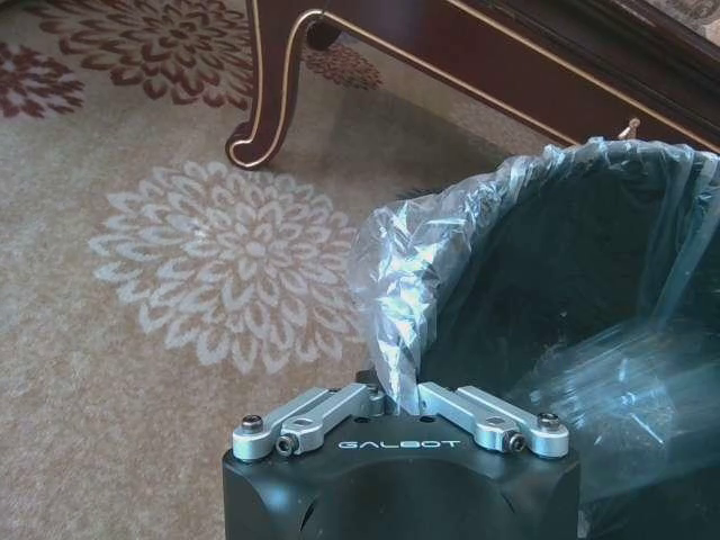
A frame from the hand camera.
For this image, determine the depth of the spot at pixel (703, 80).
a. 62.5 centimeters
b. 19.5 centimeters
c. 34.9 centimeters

a. 62.5 centimeters

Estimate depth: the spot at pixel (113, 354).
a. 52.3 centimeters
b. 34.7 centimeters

a. 52.3 centimeters

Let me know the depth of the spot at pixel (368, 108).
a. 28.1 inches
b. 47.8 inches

b. 47.8 inches

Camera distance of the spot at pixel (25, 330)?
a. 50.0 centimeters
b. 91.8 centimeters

a. 50.0 centimeters

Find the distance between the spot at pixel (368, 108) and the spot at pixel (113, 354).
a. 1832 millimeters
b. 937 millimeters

b. 937 millimeters

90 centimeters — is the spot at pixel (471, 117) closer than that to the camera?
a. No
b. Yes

a. No

